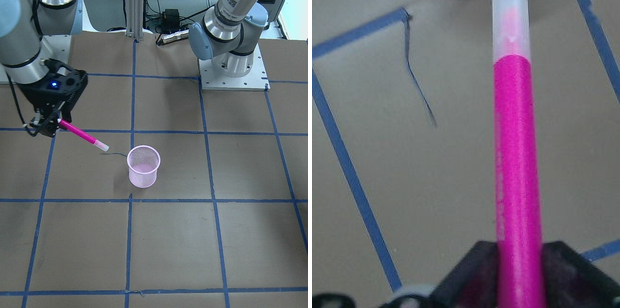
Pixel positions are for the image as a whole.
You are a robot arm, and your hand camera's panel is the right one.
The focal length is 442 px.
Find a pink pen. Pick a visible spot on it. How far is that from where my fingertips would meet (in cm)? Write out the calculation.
Where the fingertips would meet: at (518, 260), depth ≈ 16.0 cm
Pink pen: at (517, 158), depth ≈ 16.2 cm
Forward = object depth - fingertip depth = 16.2 - 16.0 = 0.2 cm
Right of the fingertips ≈ 0.0 cm
Down from the fingertips ≈ -3.7 cm
Total distance = √(forward² + right² + down²) = √(0.2² + 0.0² + (-3.7)²) = 3.7 cm
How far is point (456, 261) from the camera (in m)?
0.379
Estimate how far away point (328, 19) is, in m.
0.381
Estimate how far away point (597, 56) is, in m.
0.363
